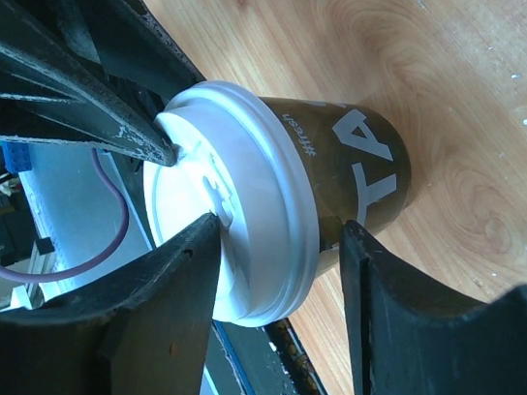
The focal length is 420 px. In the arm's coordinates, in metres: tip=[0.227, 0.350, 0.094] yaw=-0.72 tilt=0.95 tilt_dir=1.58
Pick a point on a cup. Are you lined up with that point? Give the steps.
Cup: at (294, 167)
Where the gripper would land if lowered vertically: (399, 183)
Gap right in the image ≈ 0.017 m (measured in the arm's xy plane; from this camera angle, the point appears left of the landing spot)
Gap up in the image ≈ 0.024 m
Image right, in the arm's axes = (cos(yaw), sin(yaw)) = (cos(-0.72), sin(-0.72)) = (0.752, -0.659)
Image up, in the arm's axes = (-sin(yaw), cos(yaw)) = (0.659, 0.752)
Move = gap right × image right + gap up × image up = 0.017 × (0.752, -0.659) + 0.024 × (0.659, 0.752) = (0.029, 0.007) m
New position = tip + move = (0.227, 0.350) + (0.029, 0.007) = (0.256, 0.357) m
Distance to move = √(0.029² + 0.007²) = 0.030 m
Lined up (within 0.02 m)? 0.030 ≥ 0.02, so no
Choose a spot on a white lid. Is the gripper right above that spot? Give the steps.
White lid: at (236, 177)
Where the gripper would land if lowered vertically: (399, 183)
Gap right in the image ≈ 0.008 m (measured in the arm's xy plane; from this camera angle, the point appears left of the landing spot)
Gap up in the image ≈ 0.023 m
Image right, in the arm's axes = (cos(yaw), sin(yaw)) = (cos(-0.72), sin(-0.72)) = (0.752, -0.659)
Image up, in the arm's axes = (-sin(yaw), cos(yaw)) = (0.659, 0.752)
Move = gap right × image right + gap up × image up = 0.008 × (0.752, -0.659) + 0.023 × (0.659, 0.752) = (0.021, 0.012) m
New position = tip + move = (0.227, 0.350) + (0.021, 0.012) = (0.248, 0.362) m
Distance to move = √(0.021² + 0.012²) = 0.024 m
Lined up (within 0.02 m)? 0.024 ≥ 0.02, so no
